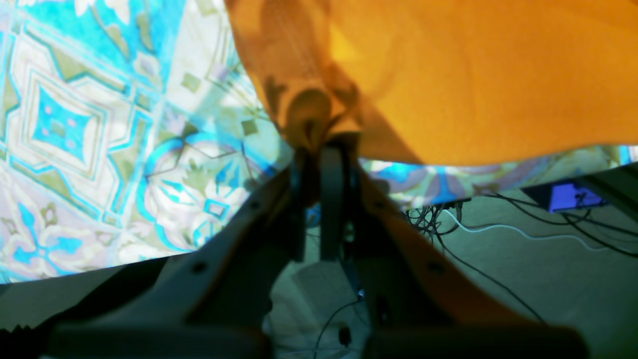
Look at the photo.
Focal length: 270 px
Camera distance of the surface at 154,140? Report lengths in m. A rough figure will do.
0.14 meters.
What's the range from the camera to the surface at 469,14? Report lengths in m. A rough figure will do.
0.10 meters.
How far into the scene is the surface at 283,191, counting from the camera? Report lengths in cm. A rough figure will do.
10 centimeters.
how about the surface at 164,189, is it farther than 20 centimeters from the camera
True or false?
False.
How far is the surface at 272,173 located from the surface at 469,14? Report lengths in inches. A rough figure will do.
4 inches.
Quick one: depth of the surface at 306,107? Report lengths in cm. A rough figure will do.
11 centimeters.
